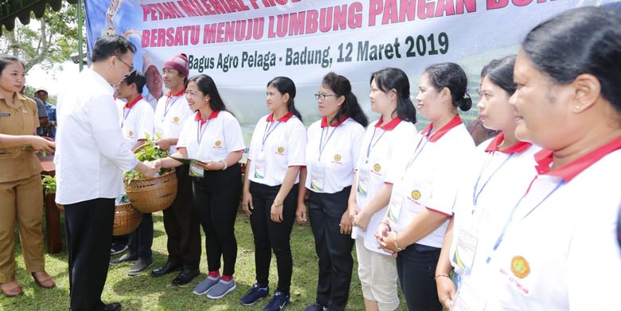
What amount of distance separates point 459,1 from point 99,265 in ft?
10.2

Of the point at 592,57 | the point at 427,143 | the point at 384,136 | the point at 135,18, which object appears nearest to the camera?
the point at 592,57

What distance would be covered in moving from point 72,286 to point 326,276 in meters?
1.62

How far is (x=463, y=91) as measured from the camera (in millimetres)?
1872

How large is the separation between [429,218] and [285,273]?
1.53 m

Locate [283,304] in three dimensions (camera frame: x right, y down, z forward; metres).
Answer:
(-0.20, 1.09, 2.97)

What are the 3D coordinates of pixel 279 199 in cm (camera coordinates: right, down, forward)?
(-21, 30, 271)

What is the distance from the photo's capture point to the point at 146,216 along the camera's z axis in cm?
373

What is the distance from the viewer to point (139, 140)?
3721mm

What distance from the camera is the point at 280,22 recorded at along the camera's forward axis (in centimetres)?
409

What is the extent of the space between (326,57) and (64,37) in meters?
19.8

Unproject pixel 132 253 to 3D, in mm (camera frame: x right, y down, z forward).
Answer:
(-1725, 945, 3928)

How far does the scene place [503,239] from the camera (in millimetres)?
925

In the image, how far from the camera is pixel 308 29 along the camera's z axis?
3895 millimetres

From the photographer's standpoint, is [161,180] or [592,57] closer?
[592,57]

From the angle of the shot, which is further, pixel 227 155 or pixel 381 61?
pixel 381 61

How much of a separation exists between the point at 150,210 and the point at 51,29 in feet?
67.8

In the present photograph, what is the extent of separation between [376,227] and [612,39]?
5.39ft

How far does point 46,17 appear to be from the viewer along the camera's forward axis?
51.6 feet

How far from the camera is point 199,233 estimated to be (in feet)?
11.4

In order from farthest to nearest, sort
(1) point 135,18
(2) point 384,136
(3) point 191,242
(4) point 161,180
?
1. (1) point 135,18
2. (3) point 191,242
3. (4) point 161,180
4. (2) point 384,136

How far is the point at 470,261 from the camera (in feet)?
4.10
